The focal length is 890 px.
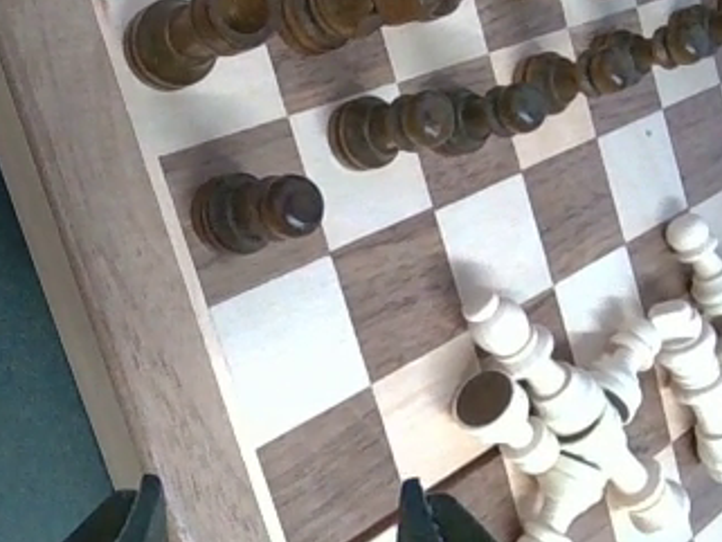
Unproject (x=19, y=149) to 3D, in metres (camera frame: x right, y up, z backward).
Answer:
(-0.062, 0.022, -0.154)

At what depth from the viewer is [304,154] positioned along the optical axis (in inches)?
7.14

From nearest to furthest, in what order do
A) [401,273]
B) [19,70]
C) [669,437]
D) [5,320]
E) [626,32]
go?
[19,70]
[5,320]
[401,273]
[626,32]
[669,437]

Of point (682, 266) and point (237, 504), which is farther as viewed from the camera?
point (682, 266)

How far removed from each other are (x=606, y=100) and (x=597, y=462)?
9.5 centimetres

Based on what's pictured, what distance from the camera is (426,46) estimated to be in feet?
0.662

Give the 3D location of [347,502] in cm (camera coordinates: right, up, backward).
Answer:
(-0.3, -4.8, -18.7)

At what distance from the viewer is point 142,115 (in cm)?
16.0

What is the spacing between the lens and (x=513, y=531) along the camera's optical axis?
217mm

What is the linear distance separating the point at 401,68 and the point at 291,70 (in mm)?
30

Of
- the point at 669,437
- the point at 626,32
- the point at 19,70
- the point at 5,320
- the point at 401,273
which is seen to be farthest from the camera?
the point at 669,437

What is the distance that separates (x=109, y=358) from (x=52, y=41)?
5.7 centimetres

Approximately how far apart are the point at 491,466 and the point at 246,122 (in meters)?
0.100

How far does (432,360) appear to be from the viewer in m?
0.202

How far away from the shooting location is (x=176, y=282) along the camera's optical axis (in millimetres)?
164

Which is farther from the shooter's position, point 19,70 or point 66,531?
point 66,531

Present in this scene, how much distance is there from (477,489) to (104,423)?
8.8 centimetres

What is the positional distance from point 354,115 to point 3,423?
9.3 cm

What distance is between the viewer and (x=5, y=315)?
6.62 inches

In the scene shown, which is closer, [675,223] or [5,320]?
[5,320]

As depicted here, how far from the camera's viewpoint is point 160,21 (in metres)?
0.150

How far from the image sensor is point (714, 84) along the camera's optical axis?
270 millimetres

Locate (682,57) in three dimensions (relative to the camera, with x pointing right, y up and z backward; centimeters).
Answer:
(7.8, 5.2, -22.1)
